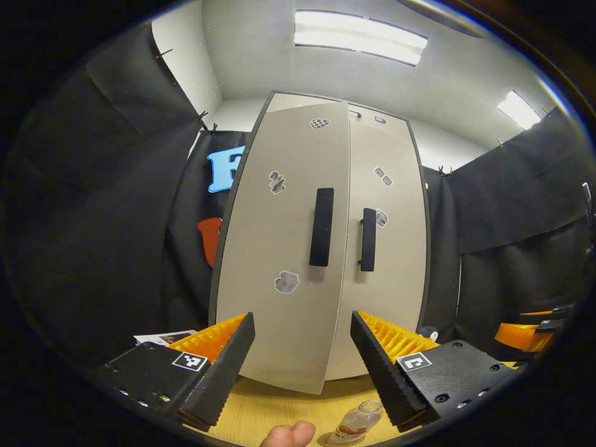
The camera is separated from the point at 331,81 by 1428 millimetres.
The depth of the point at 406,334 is 93 millimetres.
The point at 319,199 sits 338 millimetres from the camera.
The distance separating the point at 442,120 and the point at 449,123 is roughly 111 millimetres.
